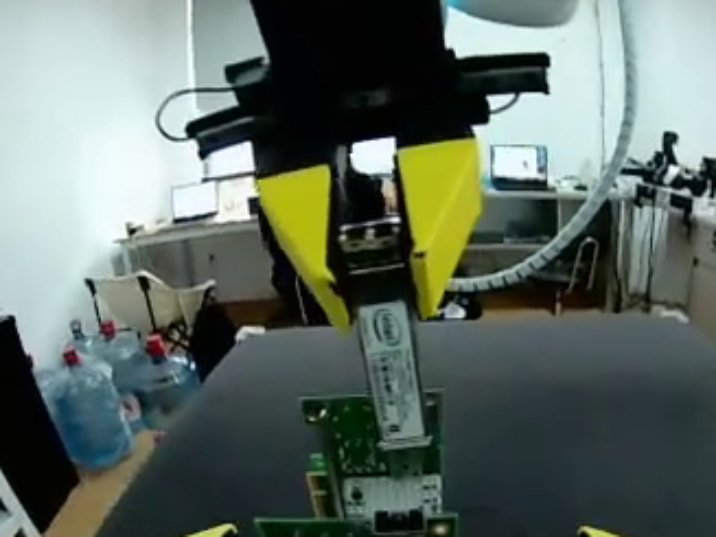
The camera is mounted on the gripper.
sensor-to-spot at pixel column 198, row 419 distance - 0.471 meters.
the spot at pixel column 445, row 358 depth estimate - 0.546 meters.
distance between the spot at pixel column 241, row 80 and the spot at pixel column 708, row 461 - 0.447 meters.
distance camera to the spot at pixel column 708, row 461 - 0.293 meters.
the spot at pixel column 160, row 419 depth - 1.463 meters.
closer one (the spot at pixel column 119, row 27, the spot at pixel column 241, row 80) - The spot at pixel column 241, row 80.
